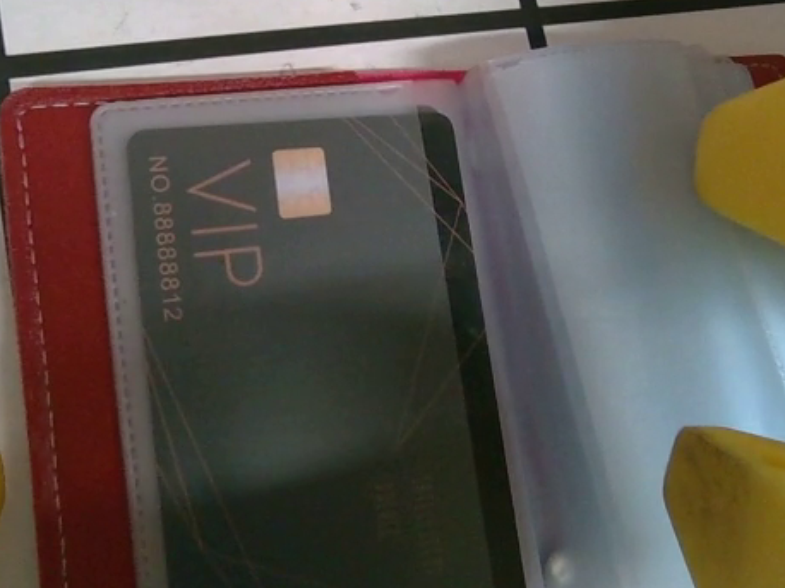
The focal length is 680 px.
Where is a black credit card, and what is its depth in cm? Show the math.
Position in the image: (329, 438)
Edges: (150, 392), (487, 357)
Span in the image = √((487 − 150)² + (392 − 357)²) = 339 px
Actual span ≈ 5.4 cm
Depth = focal length × actual span ÷ span in the image = 680 × 5.4 ÷ 339 = 10.8 cm
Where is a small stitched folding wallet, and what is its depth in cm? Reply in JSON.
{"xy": [374, 340], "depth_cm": 10.6}
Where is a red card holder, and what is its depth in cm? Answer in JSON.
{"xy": [81, 503], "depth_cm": 9.5}
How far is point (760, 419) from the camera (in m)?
0.11
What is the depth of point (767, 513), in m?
0.07
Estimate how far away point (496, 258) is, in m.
0.12
